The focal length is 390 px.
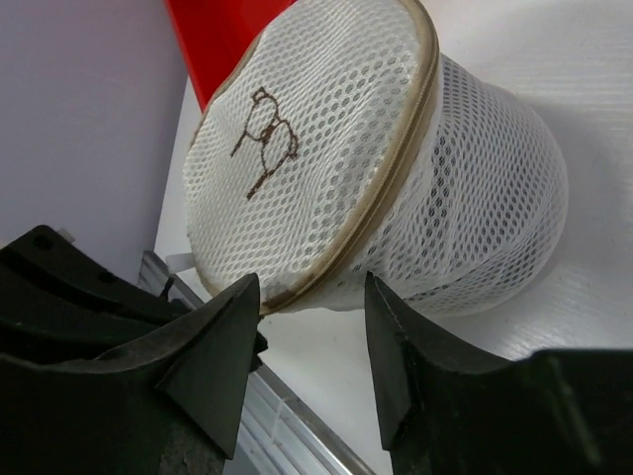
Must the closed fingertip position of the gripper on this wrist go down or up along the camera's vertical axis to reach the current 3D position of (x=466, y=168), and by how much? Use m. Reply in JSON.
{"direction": "up", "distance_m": 0.045}

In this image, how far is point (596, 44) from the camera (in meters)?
0.22

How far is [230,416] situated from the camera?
0.11 metres

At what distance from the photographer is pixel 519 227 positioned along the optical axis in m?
0.18

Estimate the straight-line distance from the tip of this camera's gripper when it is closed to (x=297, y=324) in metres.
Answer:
0.26

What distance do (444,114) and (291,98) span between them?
2.57 inches

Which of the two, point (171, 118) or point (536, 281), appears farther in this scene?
point (171, 118)

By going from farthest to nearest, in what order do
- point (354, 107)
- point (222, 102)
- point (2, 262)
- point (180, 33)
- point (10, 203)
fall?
point (10, 203) > point (180, 33) > point (222, 102) > point (2, 262) > point (354, 107)

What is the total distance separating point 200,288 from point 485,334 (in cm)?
43.7

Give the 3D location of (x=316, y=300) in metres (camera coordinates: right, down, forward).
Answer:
(-0.003, 0.025, 0.150)

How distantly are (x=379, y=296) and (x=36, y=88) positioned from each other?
0.71 meters

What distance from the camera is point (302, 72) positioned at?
167mm

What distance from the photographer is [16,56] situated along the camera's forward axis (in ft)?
1.89

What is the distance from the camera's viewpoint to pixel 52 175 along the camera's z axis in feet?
2.10

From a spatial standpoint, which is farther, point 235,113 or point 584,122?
point 584,122

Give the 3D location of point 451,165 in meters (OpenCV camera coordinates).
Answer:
(0.048, -0.027, 0.148)

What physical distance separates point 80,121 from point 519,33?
0.67 m

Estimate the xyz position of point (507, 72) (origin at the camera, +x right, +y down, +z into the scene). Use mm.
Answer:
(122, -109, 257)

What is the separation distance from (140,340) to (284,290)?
0.229ft

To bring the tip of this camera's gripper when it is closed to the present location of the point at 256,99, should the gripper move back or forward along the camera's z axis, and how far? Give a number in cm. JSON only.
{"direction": "forward", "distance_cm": 3.6}

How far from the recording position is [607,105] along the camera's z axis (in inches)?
8.40

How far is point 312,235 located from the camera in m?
0.14

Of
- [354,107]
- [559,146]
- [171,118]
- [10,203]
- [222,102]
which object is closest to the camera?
[354,107]

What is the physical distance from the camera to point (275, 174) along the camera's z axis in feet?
0.55

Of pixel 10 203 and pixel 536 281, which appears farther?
pixel 10 203

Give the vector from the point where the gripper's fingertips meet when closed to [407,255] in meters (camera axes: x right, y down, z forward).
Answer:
(0.038, -0.011, 0.003)

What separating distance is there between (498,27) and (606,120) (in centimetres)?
10.1
